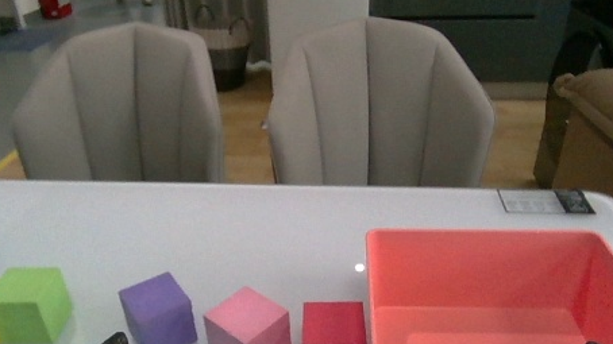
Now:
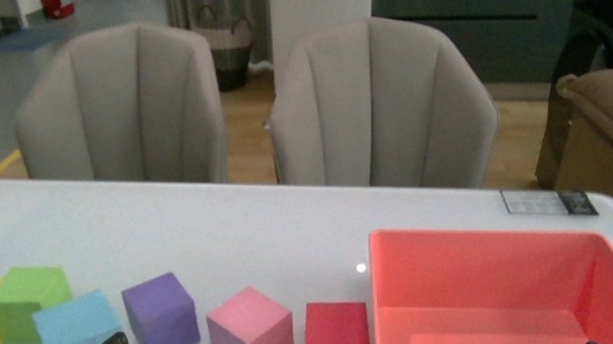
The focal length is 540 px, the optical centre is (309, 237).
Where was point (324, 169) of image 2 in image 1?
[322, 168]
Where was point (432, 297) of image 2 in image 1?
[430, 296]
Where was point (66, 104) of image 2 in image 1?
[64, 104]
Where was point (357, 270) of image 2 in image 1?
[355, 269]
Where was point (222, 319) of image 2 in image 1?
[219, 318]
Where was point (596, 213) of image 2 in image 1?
[593, 212]
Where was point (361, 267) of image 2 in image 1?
[359, 267]
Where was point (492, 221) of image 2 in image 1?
[489, 220]
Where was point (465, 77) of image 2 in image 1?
[462, 76]
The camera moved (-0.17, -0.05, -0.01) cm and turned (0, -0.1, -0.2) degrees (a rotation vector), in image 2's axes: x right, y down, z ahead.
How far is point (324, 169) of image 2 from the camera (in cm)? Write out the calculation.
Match in image 1: (322, 168)
Lens distortion: small
Without the rotation = (322, 168) rotated by (0, 0.1, 0.2) degrees = (323, 168)
Shift in x = 323 - 324 = -1 px, too small to triangulate
Depth ≈ 107.1 cm
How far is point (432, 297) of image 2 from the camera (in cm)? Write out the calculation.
Match in image 1: (430, 296)
Lens distortion: small
Without the rotation = (430, 296) rotated by (0, 0.1, 0.2) degrees = (431, 296)
Shift in x = 431 - 432 = -1 px, too small to triangulate
Depth ≈ 62.1 cm
